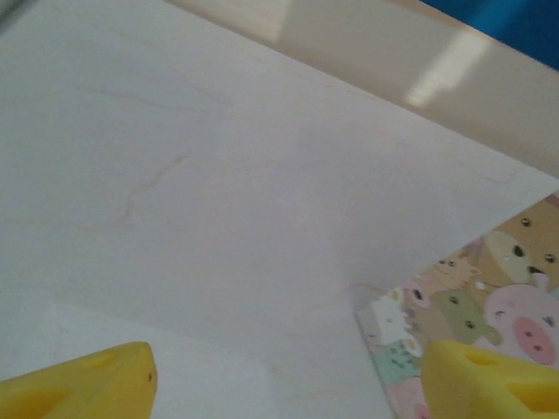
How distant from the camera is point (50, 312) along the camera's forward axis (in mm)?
281

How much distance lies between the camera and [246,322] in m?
0.325

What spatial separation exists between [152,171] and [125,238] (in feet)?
0.239

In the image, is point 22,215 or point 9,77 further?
point 9,77

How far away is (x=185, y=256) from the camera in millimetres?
336

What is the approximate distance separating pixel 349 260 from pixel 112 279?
0.219 m

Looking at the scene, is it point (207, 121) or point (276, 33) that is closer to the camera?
point (207, 121)

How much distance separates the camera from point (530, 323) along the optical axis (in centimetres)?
21.4

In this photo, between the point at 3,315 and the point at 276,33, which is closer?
the point at 3,315

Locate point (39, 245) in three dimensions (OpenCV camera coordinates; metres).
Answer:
(-0.185, 0.028, 0.301)

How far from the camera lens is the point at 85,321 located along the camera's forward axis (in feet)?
0.935

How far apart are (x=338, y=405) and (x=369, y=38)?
0.429 metres

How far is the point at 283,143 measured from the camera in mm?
440

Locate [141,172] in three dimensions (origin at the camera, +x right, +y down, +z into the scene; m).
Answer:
(-0.127, -0.034, 0.362)

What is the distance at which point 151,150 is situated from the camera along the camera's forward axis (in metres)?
0.378

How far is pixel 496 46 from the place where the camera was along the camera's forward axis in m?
0.481

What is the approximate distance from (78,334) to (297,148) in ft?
0.924
